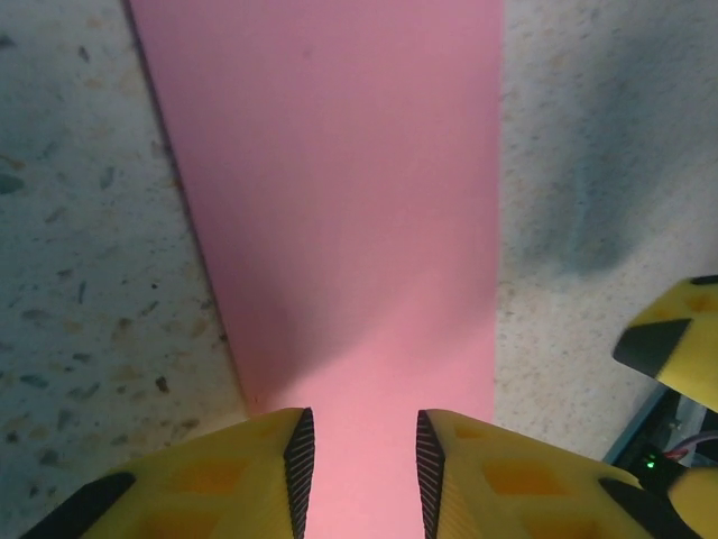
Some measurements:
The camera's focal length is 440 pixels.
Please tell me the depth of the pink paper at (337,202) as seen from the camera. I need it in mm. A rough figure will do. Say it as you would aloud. Ninety-eight millimetres
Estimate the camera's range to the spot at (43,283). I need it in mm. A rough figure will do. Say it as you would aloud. Sixty-five millimetres
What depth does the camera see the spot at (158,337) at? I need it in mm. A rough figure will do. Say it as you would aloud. Seventy-nine millimetres
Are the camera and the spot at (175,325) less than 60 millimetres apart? Nope
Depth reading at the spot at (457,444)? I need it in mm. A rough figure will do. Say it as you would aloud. Seventy-two millimetres
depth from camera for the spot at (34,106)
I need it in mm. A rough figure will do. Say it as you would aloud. Fifty-nine millimetres
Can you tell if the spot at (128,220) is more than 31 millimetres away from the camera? Yep
